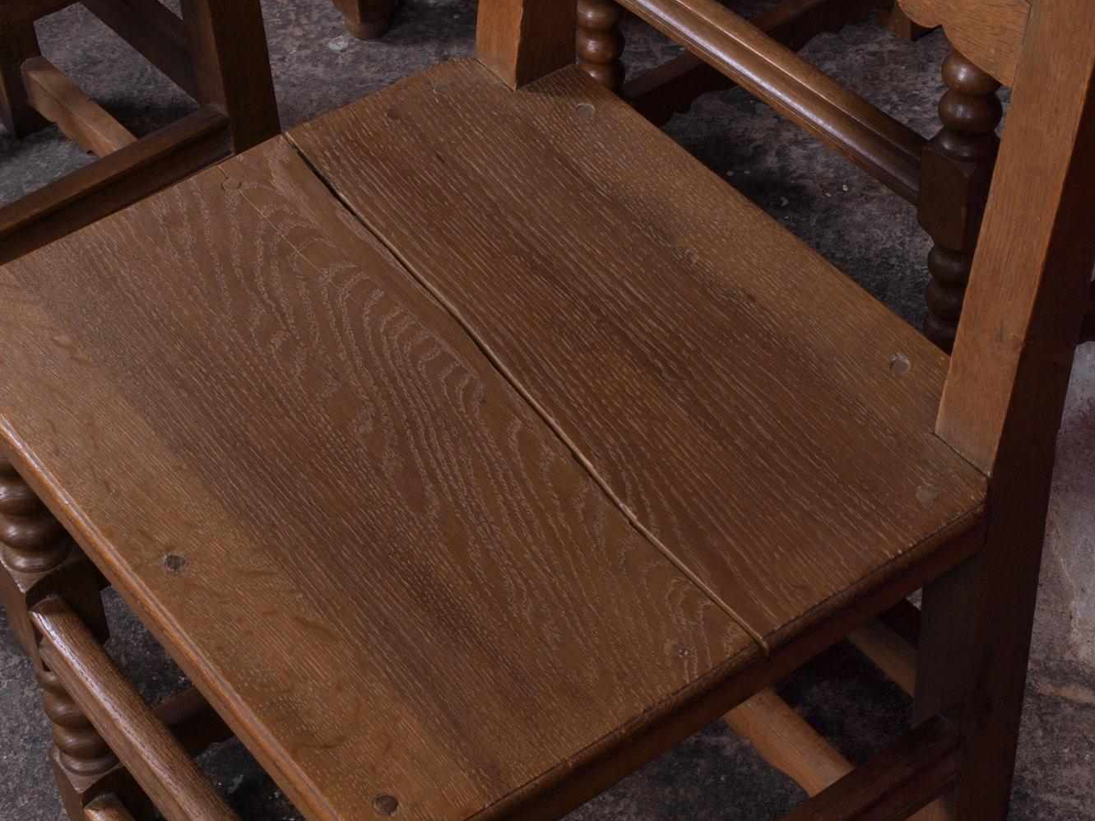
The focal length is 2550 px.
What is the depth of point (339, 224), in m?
1.349
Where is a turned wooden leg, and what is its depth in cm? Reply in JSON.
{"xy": [956, 189], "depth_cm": 158.5}
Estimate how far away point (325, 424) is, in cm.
125.2
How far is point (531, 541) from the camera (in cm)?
120.7
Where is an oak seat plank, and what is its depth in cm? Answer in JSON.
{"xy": [662, 336], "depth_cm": 129.6}
